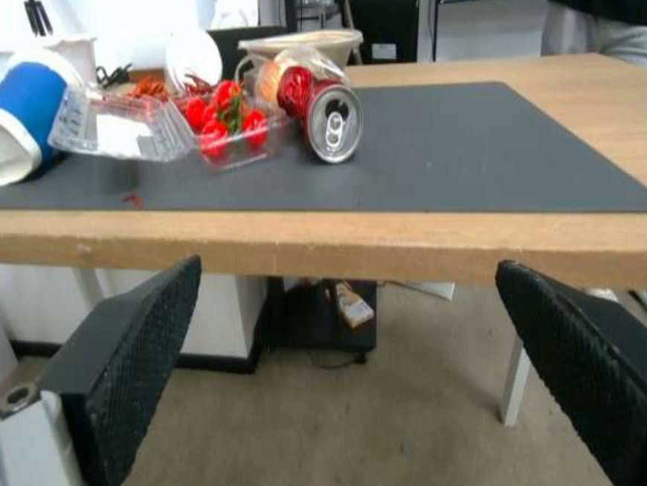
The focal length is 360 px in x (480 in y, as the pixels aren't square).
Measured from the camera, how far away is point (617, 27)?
1166mm

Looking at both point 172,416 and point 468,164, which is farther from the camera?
point 172,416

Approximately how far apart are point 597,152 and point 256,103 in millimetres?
347

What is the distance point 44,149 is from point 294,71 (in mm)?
264

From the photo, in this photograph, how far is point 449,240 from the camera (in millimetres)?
223

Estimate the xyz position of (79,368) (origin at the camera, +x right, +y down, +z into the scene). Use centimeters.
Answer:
(-4.8, 1.9, 6.9)

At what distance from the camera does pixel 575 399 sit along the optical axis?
8.7 cm

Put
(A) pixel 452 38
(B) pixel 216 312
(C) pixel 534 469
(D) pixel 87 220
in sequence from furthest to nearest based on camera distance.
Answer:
(A) pixel 452 38, (B) pixel 216 312, (C) pixel 534 469, (D) pixel 87 220

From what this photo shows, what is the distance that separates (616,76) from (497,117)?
0.280 meters

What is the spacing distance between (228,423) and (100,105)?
0.821m

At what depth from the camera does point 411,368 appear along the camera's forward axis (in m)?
1.172

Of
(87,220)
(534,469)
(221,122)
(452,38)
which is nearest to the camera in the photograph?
(87,220)

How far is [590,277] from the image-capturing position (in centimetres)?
20.7

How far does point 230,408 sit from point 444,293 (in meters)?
0.867

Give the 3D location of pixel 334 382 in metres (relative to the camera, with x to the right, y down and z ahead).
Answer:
(0.031, 0.333, 1.141)

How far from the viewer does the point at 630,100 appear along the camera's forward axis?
43.3 centimetres

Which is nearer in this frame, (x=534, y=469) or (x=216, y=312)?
(x=534, y=469)

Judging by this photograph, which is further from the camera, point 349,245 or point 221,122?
point 221,122

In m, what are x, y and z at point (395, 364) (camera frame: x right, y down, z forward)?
(0.234, 0.302, 1.191)

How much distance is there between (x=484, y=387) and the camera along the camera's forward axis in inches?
43.48

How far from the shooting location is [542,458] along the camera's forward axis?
0.920m

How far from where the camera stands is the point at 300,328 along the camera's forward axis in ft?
4.000

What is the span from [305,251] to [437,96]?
0.374 metres
